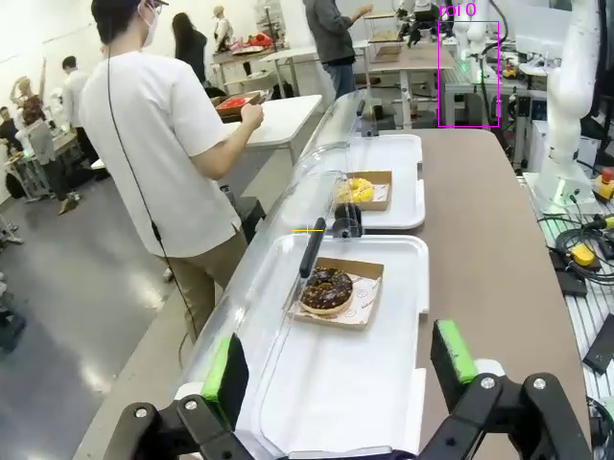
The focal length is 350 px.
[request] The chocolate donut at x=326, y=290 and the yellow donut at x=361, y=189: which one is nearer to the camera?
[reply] chocolate donut
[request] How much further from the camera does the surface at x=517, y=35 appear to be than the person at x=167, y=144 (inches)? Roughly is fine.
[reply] 39
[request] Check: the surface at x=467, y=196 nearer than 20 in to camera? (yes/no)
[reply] no
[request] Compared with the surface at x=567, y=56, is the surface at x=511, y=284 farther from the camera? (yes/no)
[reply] no
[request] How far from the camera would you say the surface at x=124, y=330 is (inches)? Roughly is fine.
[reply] 70
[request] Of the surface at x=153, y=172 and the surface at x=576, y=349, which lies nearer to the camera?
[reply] surface at x=576, y=349
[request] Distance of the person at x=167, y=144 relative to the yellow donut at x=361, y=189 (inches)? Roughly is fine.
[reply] 18
